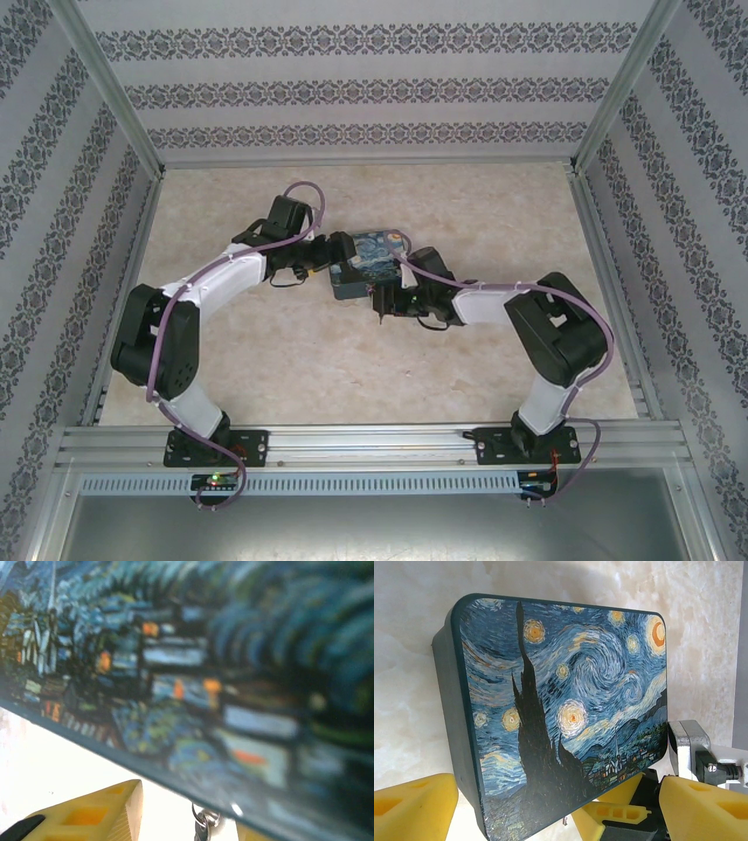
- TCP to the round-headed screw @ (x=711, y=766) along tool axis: 0.053 metres.
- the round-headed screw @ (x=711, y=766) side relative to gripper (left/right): Right.
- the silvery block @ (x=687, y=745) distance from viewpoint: 0.172 metres.
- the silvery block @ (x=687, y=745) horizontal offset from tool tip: 0.097 metres to the right.
